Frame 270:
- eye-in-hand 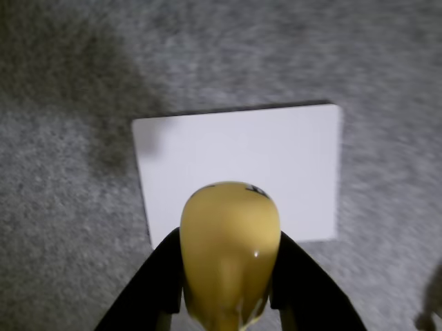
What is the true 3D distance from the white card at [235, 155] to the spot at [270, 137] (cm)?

4.3

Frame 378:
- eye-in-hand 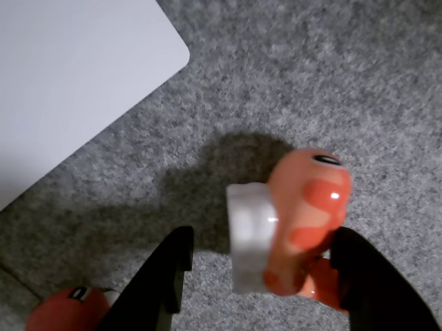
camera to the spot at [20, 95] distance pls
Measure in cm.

8.6

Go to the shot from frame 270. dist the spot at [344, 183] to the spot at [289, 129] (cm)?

9.8

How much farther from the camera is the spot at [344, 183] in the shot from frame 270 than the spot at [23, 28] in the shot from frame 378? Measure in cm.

12.5

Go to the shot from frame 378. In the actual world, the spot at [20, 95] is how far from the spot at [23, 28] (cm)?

3.2

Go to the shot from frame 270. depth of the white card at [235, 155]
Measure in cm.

19.1

